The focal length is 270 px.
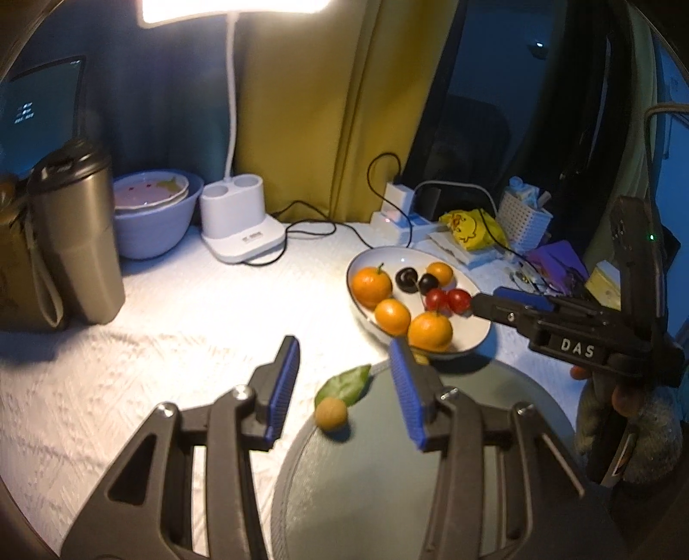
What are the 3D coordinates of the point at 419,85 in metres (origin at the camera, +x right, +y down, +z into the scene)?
(0.108, -0.268, 0.284)

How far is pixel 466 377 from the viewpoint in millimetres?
229

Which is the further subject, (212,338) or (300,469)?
(212,338)

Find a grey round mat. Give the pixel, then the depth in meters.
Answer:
[388,496], 0.134 meters

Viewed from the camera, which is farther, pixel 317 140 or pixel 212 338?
pixel 317 140

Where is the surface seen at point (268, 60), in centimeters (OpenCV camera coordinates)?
(-8.9, -26.3, 22.7)

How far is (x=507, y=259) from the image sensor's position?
45.4cm

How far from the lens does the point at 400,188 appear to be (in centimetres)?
40.4

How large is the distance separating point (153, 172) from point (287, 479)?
39.3 cm

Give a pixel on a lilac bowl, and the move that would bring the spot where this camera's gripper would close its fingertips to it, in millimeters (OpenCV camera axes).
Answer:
[151,224], offset (-200, -91, 89)

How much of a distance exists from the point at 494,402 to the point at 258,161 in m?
0.409

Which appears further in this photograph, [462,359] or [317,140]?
[317,140]

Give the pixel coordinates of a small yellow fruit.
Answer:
(330, 414)

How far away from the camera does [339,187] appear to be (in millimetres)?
407

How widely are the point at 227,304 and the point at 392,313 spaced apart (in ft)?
0.539

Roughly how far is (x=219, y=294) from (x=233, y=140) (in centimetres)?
18.2

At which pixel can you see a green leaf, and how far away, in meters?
(345, 382), 0.202 meters

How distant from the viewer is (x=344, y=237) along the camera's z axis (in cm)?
40.8

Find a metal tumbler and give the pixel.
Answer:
[76, 233]

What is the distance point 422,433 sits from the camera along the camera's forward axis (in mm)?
65

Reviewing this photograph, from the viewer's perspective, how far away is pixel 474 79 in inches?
15.32

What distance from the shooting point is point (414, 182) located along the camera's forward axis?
50.7 cm
